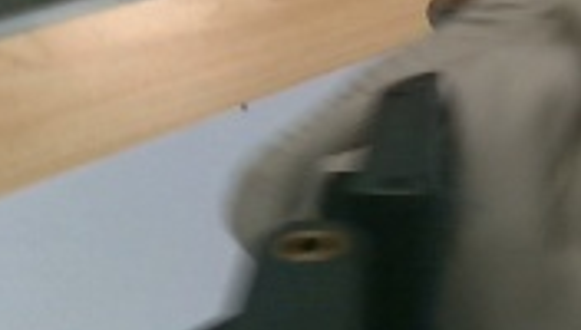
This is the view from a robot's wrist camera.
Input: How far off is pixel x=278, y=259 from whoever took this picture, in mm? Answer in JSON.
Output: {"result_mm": 74}
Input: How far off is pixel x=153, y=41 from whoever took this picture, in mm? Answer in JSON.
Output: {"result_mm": 389}
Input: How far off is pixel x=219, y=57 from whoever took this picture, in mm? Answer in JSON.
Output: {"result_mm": 386}
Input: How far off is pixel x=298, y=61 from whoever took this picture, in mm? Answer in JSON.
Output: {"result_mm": 387}
